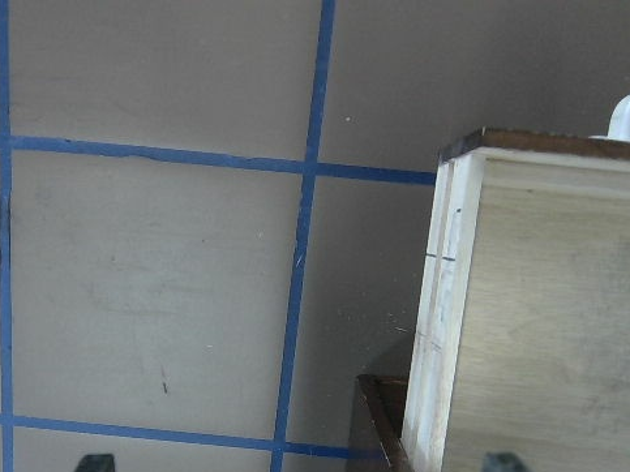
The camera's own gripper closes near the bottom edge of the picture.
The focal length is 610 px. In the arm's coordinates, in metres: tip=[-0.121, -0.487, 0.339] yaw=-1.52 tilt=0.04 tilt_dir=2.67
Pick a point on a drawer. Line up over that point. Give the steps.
Drawer: pixel (544, 300)
Spot straight below the gripper: (287, 258)
Error right in the picture ≈ 0.156 m
Error up in the picture ≈ -0.009 m
Picture right, in the arm's axes = (cos(yaw), sin(yaw)) = (cos(-1.52), sin(-1.52)) = (0.051, -0.999)
Picture up, in the arm's axes = (-sin(yaw), cos(yaw)) = (0.999, 0.051)
Move = error right · picture right + error up · picture up = 0.156 · (0.051, -0.999) + (-0.009) · (0.999, 0.051) = (-0.001, -0.156) m
Target = tip + move = (-0.121, -0.487) + (-0.001, -0.156) = (-0.122, -0.643) m
Distance to move = √((-0.001)² + (-0.156)²) = 0.156 m
Lined up before moving (within 0.02 m)? 0.156 ≥ 0.02, so no
